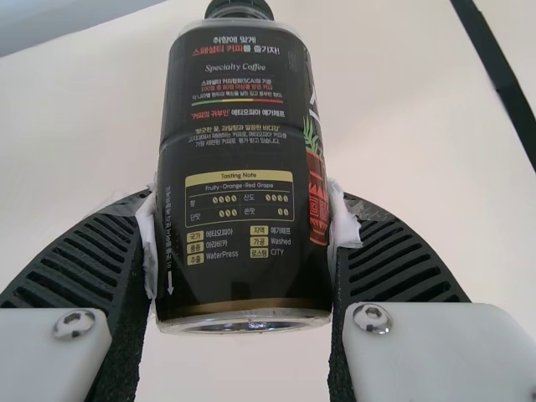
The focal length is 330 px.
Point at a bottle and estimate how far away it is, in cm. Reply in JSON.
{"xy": [243, 218], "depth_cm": 9.2}
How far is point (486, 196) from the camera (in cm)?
26.3
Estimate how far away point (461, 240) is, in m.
0.258
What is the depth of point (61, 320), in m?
0.063
